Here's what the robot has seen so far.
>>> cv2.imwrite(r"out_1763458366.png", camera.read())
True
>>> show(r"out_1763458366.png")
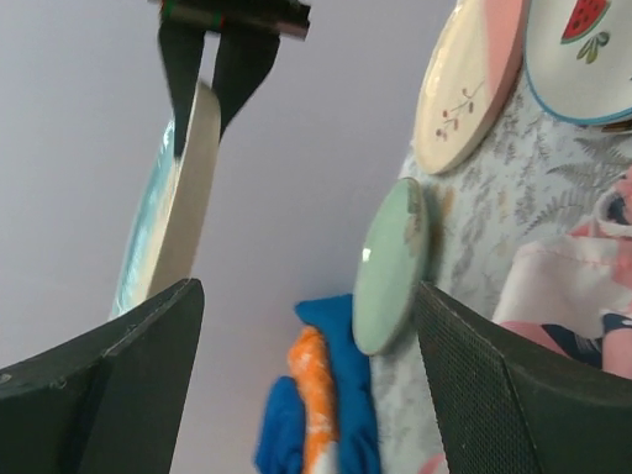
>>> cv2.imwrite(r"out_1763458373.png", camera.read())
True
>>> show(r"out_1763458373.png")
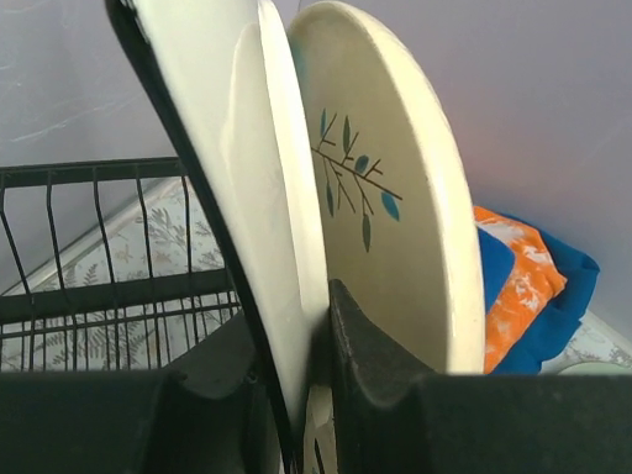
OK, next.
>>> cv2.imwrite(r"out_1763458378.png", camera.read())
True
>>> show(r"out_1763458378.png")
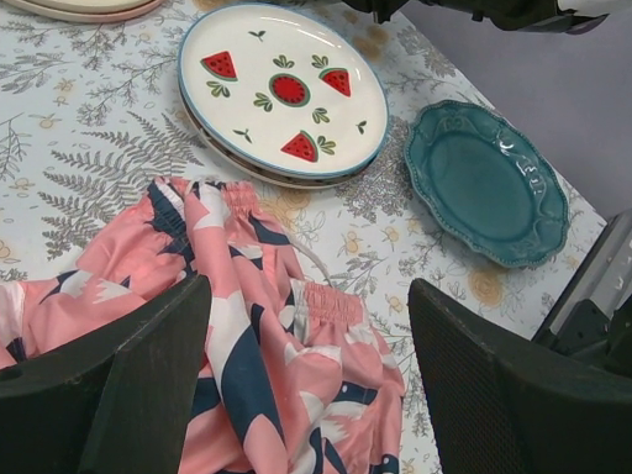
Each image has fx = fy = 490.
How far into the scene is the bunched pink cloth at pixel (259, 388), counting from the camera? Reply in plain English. The scene depth at the bunched pink cloth at pixel (259, 388) is 232 millimeters.
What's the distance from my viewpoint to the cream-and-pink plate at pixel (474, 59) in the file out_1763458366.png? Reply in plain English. In camera coordinates, the cream-and-pink plate at pixel (474, 59) in the file out_1763458366.png has a depth of 458 millimeters.
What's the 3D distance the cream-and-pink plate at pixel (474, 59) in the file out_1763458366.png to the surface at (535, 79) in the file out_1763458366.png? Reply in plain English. As the crow flies, the cream-and-pink plate at pixel (474, 59) in the file out_1763458366.png to the surface at (535, 79) in the file out_1763458366.png is 177 millimeters.
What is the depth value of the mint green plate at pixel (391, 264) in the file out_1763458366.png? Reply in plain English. The depth of the mint green plate at pixel (391, 264) in the file out_1763458366.png is 546 millimeters.
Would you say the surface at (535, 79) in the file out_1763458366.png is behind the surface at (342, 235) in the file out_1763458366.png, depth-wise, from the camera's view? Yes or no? No
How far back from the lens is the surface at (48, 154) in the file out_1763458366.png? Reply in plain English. Looking through the camera, the surface at (48, 154) in the file out_1763458366.png is about 634 millimeters away.
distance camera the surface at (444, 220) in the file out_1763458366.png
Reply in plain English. The surface at (444, 220) in the file out_1763458366.png lies at roughly 458 millimeters from the camera.
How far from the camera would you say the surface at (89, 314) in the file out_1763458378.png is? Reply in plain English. The surface at (89, 314) in the file out_1763458378.png is at a depth of 251 millimeters.
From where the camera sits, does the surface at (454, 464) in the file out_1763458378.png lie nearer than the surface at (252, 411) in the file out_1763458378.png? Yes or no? Yes
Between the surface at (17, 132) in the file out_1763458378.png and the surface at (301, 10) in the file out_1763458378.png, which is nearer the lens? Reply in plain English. Checking the surface at (301, 10) in the file out_1763458378.png against the surface at (17, 132) in the file out_1763458378.png, the one with less depth is the surface at (17, 132) in the file out_1763458378.png.
